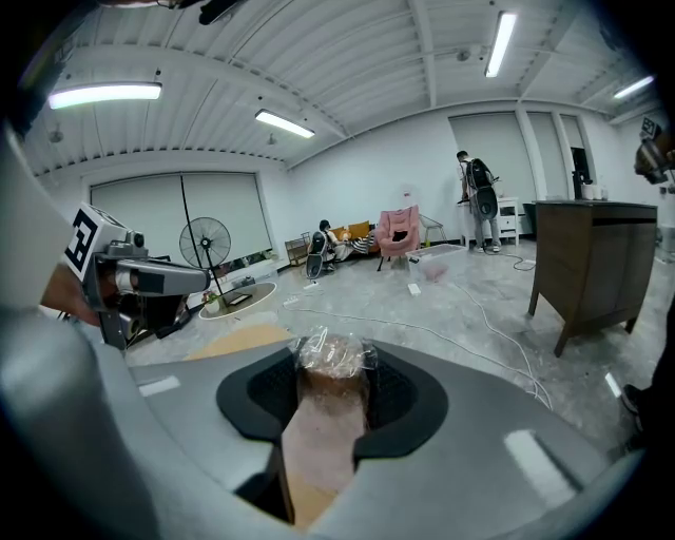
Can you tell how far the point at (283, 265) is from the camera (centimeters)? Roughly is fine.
412
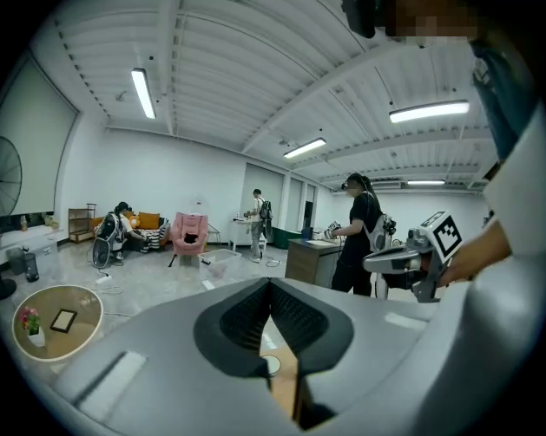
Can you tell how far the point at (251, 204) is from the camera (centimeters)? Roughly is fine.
408
